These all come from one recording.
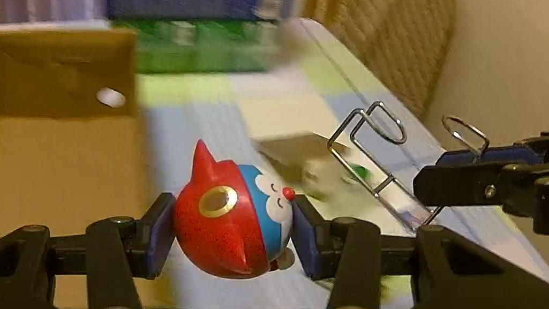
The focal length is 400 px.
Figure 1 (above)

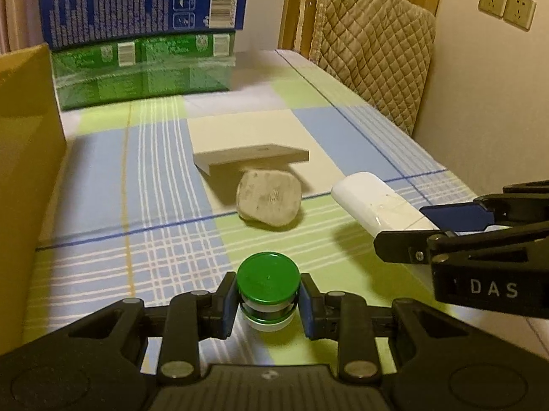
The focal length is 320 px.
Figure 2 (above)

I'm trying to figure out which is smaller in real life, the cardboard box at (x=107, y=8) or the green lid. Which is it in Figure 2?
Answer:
the green lid
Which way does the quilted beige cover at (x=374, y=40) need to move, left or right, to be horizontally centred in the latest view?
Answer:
left
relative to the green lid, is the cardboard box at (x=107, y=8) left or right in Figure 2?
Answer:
left
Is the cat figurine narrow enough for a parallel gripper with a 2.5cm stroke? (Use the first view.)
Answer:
nope
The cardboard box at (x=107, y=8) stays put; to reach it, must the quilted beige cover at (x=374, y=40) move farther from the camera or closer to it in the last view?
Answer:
closer
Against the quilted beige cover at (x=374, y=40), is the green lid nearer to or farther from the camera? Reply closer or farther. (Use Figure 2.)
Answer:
closer
